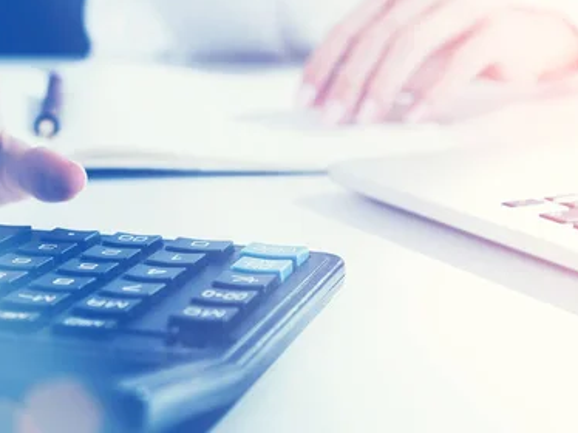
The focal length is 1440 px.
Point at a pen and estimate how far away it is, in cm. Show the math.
Location: (50, 109)
Endpoints: (45, 138), (57, 75)
Size in pixels = √((57 − 45)² + (138 − 75)²) = 64 px
Physical size ≈ 3.4 cm
Depth = focal length × physical size ÷ size in pixels = 1440 × 3.4 ÷ 64 = 76.5 cm
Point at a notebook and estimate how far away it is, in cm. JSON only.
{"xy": [136, 122], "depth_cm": 77.5}
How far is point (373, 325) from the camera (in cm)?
50.9
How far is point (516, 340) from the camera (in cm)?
49.7
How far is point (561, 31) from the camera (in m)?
0.944
